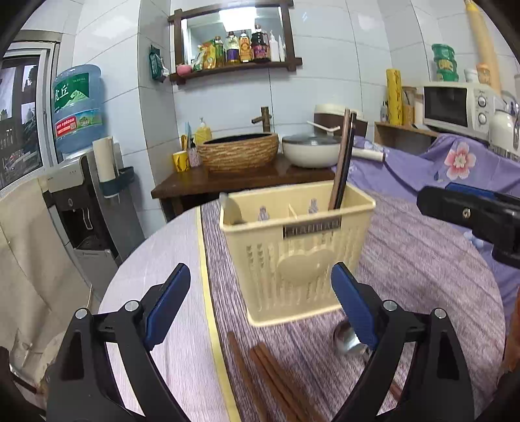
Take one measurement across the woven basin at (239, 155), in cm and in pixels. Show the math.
Actual span ≈ 34.4 cm
Opposite edges: (200, 159), (278, 148)
Apparent span = √((278 - 200)² + (159 - 148)²) = 79 px
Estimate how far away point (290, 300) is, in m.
0.21
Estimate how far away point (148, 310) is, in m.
0.07
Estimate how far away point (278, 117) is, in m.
1.08
